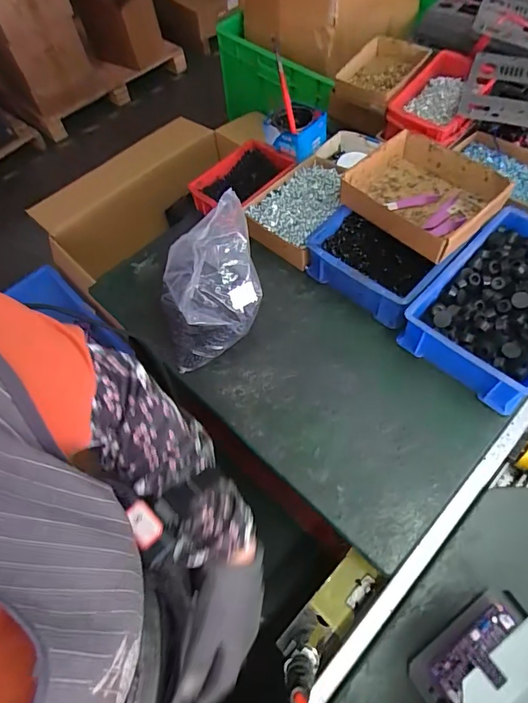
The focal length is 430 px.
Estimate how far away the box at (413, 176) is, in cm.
72.1
